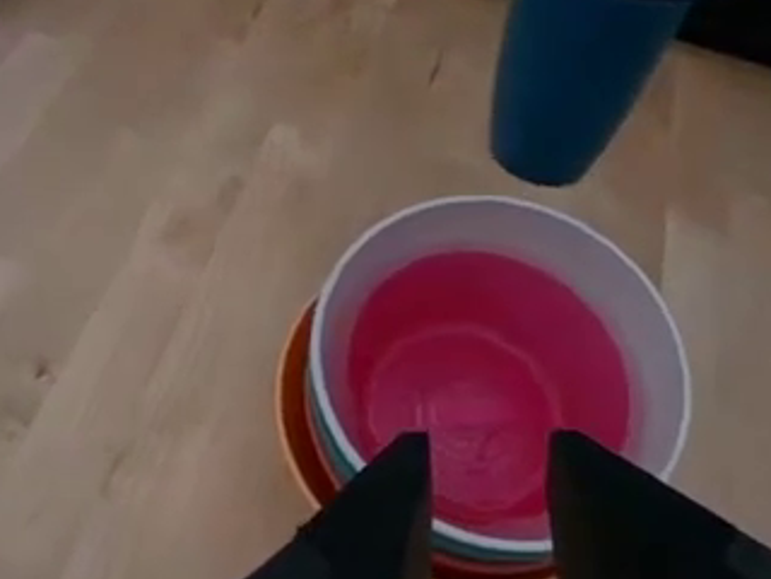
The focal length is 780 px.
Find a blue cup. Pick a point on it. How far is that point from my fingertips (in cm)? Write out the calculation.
Where the fingertips would meet: at (486, 464), depth ≈ 11.0 cm
Blue cup: at (596, 18), depth ≈ 32.1 cm
Ahead = object depth − fingertip depth = 32.1 − 11.0 = 21.1 cm
Right of the fingertips ≈ 6.5 cm
Down from the fingertips ≈ -14.7 cm
Total distance = √(ahead² + right² + down²) = √(21.1² + 6.5² + (-14.7)²) = 26.5 cm
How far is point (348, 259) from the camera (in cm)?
30.7
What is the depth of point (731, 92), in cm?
59.1
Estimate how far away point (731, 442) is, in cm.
42.5
